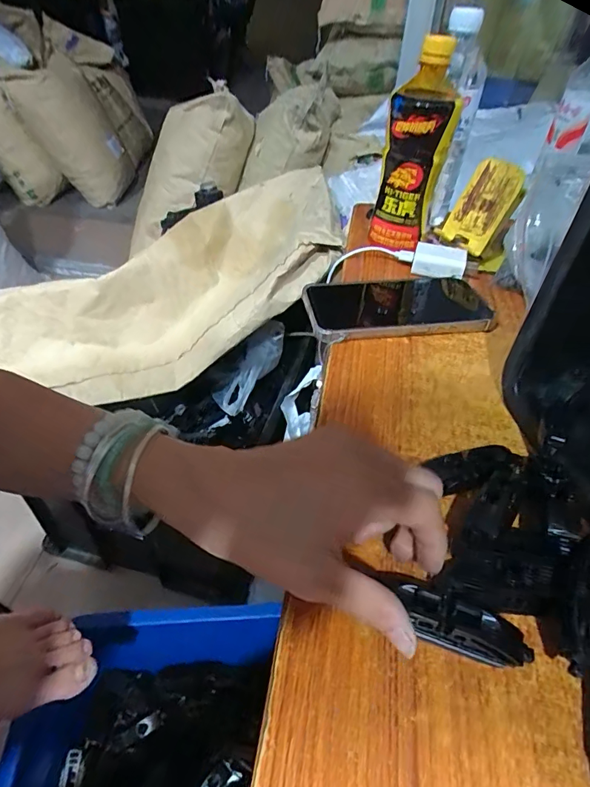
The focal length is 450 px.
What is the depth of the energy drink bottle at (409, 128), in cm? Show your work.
Endpoints: (439, 33), (396, 250)
Real size ≈ 22.4 cm
Size in pixels = sqrt((439 - 396)^2 + (250 - 33)^2) = 221 px
Distance = focal length * real size / size in pixels = 450 * 22.4 / 221 = 45.6 cm
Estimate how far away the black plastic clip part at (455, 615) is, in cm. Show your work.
Endpoints: (376, 578), (533, 652)
Real size ≈ 8.2 cm
Size in pixels = sqrt((533 - 376)^2 + (652 - 578)^2) = 174 px
Distance = focal length * real size / size in pixels = 450 * 8.2 / 174 = 21.2 cm
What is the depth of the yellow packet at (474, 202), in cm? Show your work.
Endpoints: (513, 164), (460, 247)
Real size ≈ 10.6 cm
Size in pixels = sqrt((513 - 460)^2 + (247 - 164)^2) = 98 px
Distance = focal length * real size / size in pixels = 450 * 10.6 / 98 = 48.7 cm
